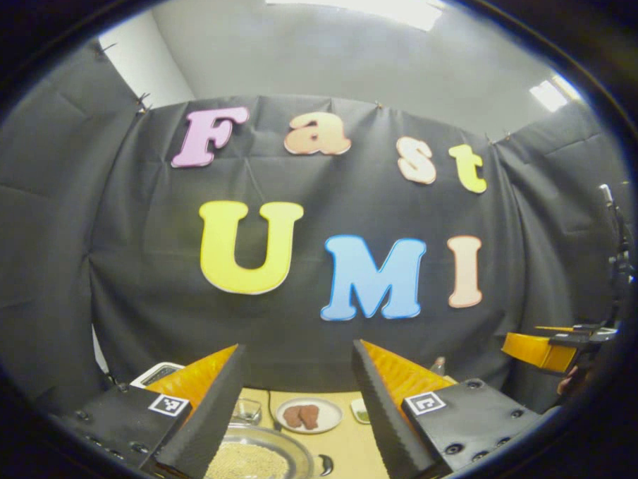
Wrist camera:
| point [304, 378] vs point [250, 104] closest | Point [304, 378] |
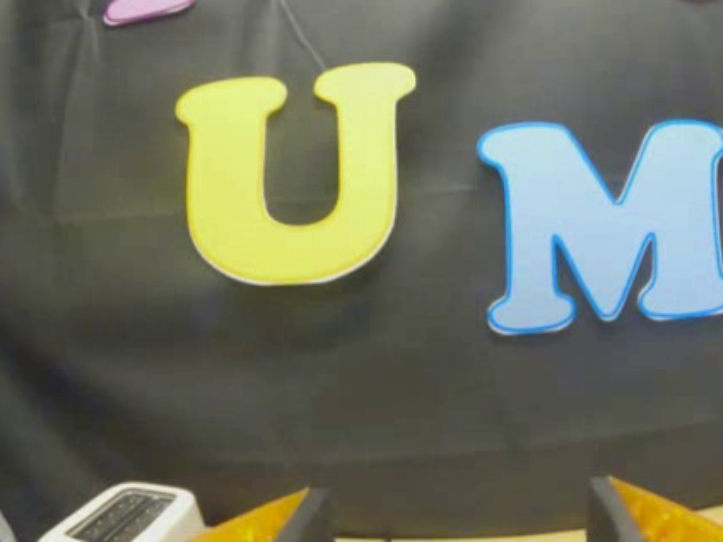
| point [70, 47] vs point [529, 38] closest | Point [529, 38] |
